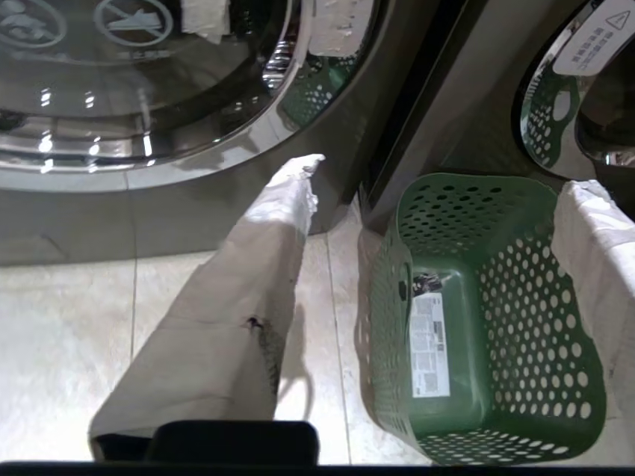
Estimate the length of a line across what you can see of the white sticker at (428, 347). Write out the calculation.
Actual span ≈ 18.7 cm
Edges: (426, 294), (431, 397)
Span in pixels = sqrt((431 - 426)^2 + (397 - 294)^2) = 103 px
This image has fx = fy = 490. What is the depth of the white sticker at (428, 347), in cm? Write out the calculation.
Depth = focal length * actual span / span in pixels = 490 * 18.7 / 103 = 89.0 cm
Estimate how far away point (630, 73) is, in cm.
54.9
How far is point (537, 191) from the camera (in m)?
0.734
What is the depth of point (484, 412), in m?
0.862
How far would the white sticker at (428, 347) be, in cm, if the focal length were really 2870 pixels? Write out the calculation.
Depth = focal length * actual span / span in pixels = 2870 * 18.7 / 103 = 521.1 cm
